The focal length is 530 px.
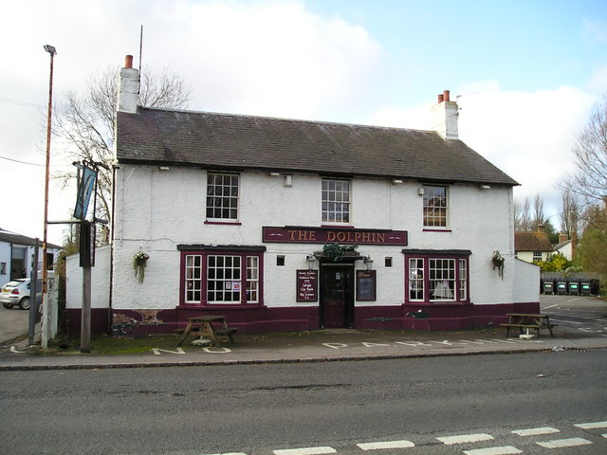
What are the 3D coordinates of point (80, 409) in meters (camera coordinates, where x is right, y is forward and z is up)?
(-3.12, 7.46, -2.55)

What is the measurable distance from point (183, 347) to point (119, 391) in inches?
217

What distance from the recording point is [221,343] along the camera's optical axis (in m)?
15.0

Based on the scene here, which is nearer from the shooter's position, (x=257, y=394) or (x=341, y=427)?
(x=341, y=427)

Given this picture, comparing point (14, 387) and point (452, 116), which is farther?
point (452, 116)

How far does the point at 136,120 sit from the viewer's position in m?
18.4

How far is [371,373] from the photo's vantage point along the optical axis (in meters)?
10.9

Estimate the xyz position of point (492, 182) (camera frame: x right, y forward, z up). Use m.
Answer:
(7.07, 19.97, 1.68)

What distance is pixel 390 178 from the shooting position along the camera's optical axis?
1911 centimetres

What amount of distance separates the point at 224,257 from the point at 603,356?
36.1 ft

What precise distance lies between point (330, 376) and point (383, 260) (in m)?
8.86

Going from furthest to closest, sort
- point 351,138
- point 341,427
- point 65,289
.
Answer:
1. point 351,138
2. point 65,289
3. point 341,427

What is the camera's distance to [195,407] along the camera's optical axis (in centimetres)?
773

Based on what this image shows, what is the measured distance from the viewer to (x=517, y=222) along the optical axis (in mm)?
78500

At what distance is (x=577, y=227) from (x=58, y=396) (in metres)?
58.5

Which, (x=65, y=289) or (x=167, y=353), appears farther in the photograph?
(x=65, y=289)

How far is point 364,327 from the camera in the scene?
60.5ft

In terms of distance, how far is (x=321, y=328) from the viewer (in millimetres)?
18203

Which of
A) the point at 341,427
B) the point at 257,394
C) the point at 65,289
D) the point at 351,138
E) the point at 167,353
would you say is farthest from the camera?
the point at 351,138

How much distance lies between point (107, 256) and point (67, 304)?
184 cm

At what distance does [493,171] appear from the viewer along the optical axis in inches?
821

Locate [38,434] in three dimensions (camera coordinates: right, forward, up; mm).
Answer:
(-3119, 6285, -2438)

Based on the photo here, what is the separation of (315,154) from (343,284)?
477 cm
